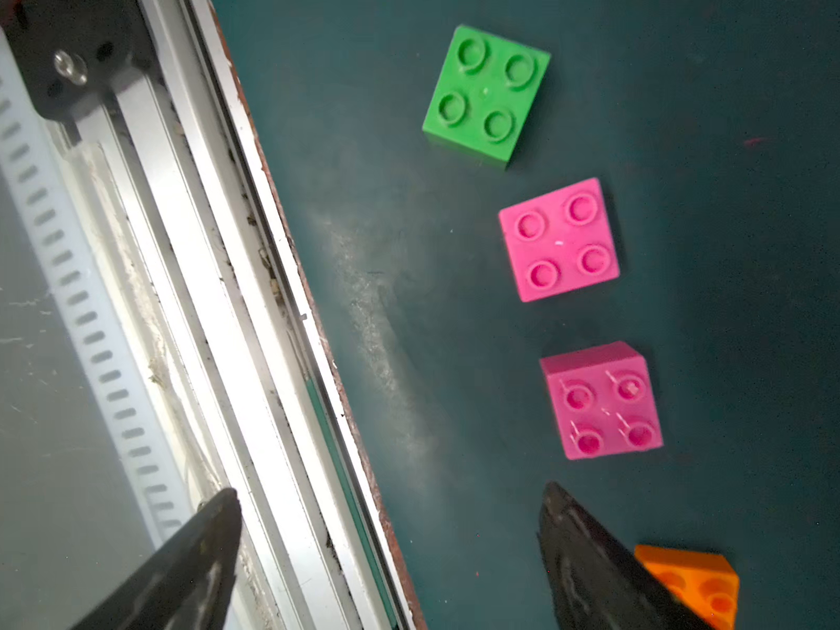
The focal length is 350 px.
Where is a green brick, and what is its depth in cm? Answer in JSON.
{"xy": [485, 93], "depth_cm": 11.7}
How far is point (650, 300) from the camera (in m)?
0.13
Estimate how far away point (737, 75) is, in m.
0.12
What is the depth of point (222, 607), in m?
0.08
